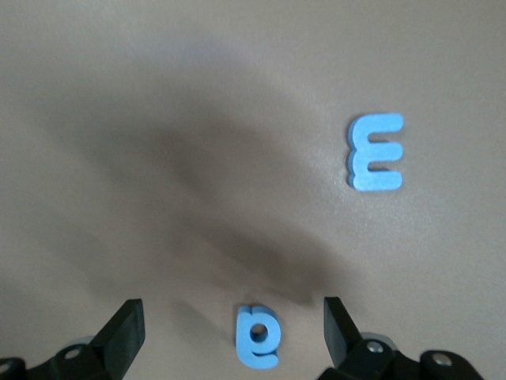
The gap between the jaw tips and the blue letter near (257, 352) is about 29 mm.
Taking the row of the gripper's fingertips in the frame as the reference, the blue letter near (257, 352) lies below it.
